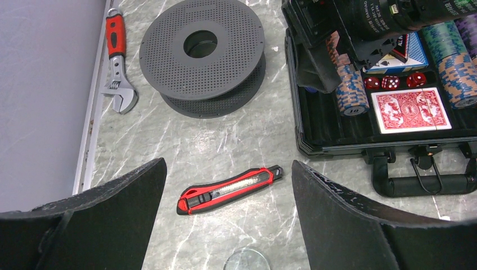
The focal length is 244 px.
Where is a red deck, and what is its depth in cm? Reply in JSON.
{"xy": [410, 109], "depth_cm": 33.8}
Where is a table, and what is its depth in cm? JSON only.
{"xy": [236, 141], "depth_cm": 38.5}
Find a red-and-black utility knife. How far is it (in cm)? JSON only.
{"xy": [227, 191], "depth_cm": 34.6}
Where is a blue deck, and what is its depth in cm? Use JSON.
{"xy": [415, 52], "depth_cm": 36.6}
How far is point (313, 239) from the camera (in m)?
0.105
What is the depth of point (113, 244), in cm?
8.8
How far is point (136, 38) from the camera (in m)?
0.487
